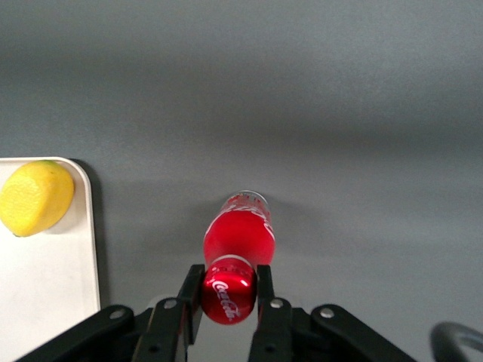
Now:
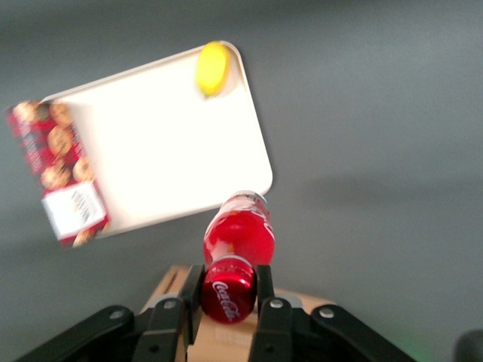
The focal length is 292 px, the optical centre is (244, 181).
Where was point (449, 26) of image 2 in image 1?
[394, 226]
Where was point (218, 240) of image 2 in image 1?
moved
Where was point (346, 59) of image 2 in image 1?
hidden
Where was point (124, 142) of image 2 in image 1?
out of view
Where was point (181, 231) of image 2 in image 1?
out of view
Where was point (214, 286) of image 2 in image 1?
moved
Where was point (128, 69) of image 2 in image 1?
out of view
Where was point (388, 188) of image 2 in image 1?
out of view
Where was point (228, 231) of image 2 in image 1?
moved
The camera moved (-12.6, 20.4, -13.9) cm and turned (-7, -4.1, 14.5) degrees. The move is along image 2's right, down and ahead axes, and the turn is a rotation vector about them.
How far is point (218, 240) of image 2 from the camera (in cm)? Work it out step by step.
In image 1: it moved, so can't triangulate
Depth: about 17.3 cm
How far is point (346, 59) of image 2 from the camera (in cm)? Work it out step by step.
In image 1: hidden, so can't triangulate
Depth: about 45.7 cm
